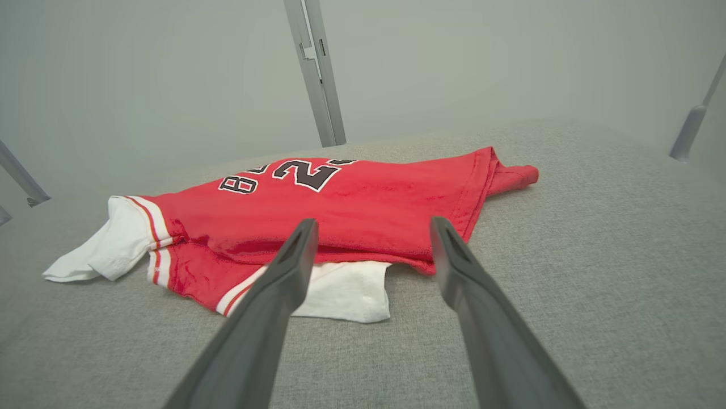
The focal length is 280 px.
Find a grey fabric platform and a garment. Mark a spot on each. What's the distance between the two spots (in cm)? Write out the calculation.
Grey fabric platform: at (598, 245), depth ≈ 21.8 cm
Garment: at (220, 225), depth ≈ 26.2 cm
Difference across the image ≈ 32.4 cm
Depth difference = 26.2 - 21.8 = 4.4 cm
Total distance = √(difference across the image² + depth difference²) = √(32.4² + 4.4²) = 32.7 cm
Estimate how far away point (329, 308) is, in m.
0.200
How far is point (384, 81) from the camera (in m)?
0.701
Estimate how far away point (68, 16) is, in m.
0.613
